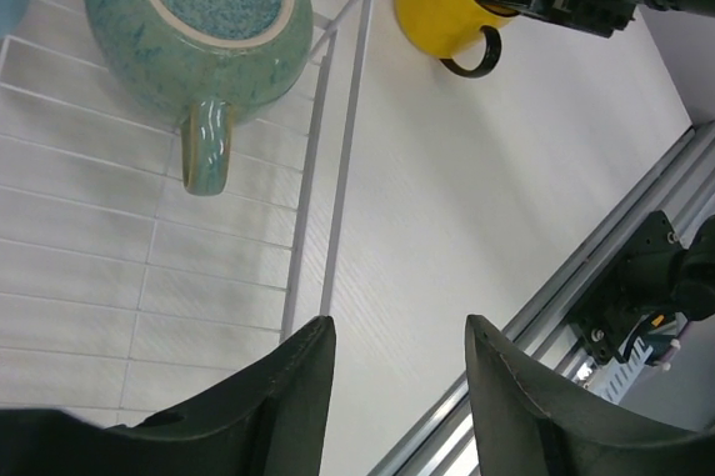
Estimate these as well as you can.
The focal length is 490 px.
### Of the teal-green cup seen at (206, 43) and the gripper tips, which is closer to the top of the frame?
The teal-green cup seen at (206, 43) is nearer the top of the frame than the gripper tips.

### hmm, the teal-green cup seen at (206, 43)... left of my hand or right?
Left, no doubt.

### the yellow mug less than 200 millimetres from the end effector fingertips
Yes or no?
No.

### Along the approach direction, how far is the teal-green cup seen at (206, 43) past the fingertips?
I'd say 128 millimetres.

